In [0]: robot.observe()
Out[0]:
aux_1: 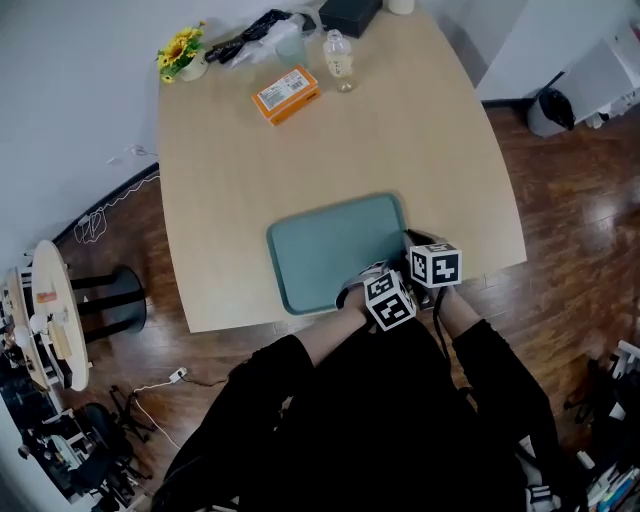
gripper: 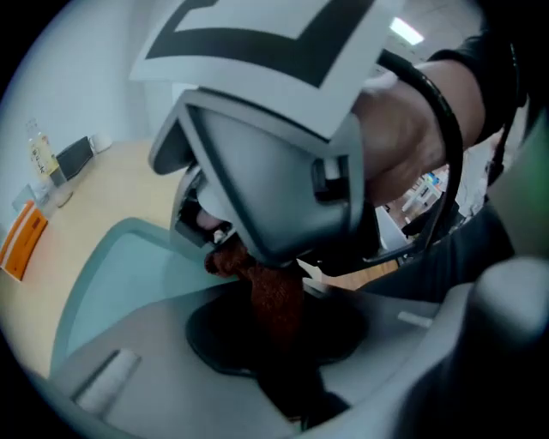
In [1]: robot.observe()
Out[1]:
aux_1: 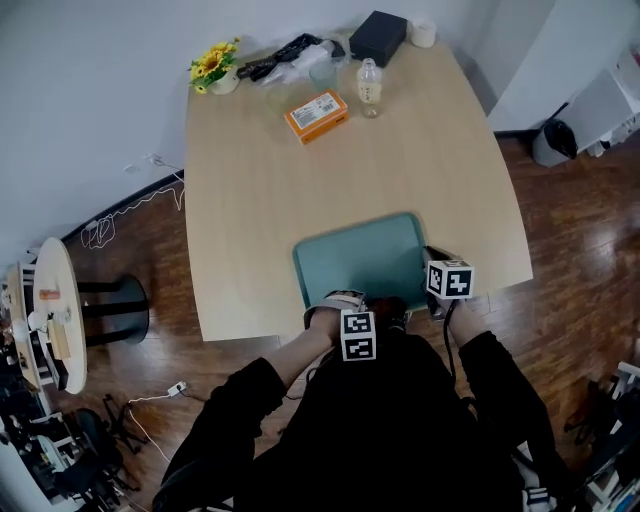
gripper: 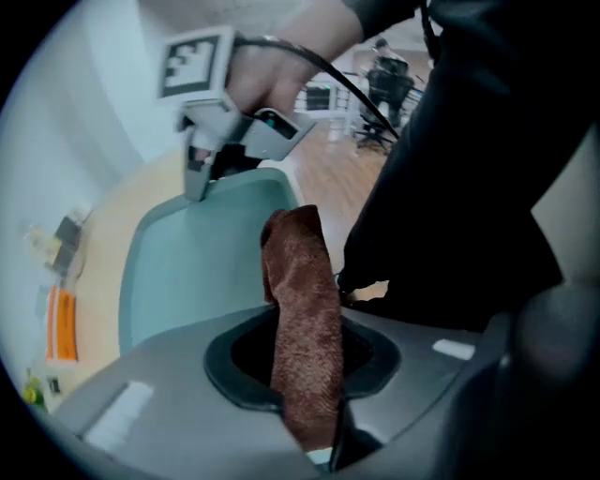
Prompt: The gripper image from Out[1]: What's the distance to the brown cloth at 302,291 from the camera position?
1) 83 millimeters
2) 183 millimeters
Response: 1)

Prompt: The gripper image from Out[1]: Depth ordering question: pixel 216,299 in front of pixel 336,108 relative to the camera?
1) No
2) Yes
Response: 2)

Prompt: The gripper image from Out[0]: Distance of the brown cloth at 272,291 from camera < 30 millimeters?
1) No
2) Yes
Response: 1)

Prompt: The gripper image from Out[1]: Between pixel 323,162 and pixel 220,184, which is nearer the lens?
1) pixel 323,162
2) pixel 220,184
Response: 2)

